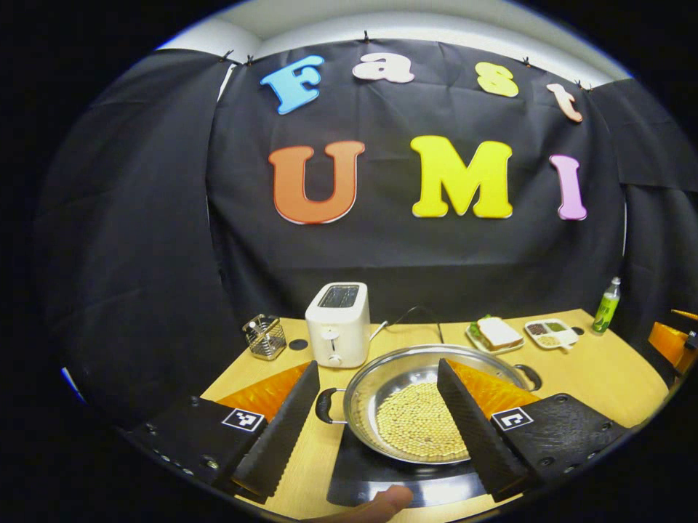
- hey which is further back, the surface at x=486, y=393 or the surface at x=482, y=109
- The surface at x=482, y=109
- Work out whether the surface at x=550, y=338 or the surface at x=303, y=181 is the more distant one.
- The surface at x=303, y=181
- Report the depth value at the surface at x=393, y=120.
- 64.6 centimetres
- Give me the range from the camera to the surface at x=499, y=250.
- 69.4 centimetres
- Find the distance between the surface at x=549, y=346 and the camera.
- 41.9 centimetres
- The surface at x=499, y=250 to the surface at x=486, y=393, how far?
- 77.1 centimetres
